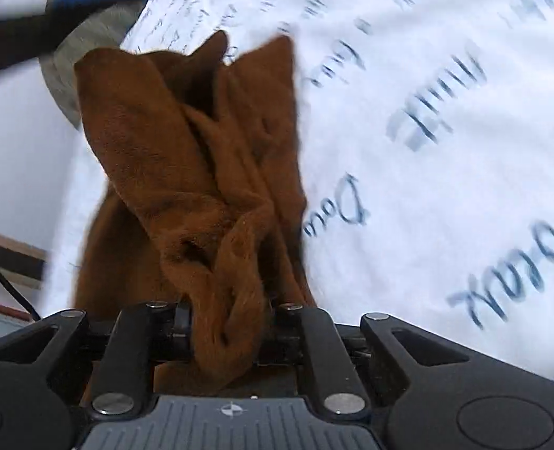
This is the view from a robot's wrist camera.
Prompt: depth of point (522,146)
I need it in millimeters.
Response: 112 millimeters.

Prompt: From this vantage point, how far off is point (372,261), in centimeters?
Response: 15.3 centimeters.

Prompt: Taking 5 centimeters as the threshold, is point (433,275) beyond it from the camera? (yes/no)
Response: Yes.

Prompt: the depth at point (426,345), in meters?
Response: 0.081 meters.

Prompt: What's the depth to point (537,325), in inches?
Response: 3.7 inches.

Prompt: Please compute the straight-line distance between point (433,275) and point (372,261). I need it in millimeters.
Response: 29 millimeters.

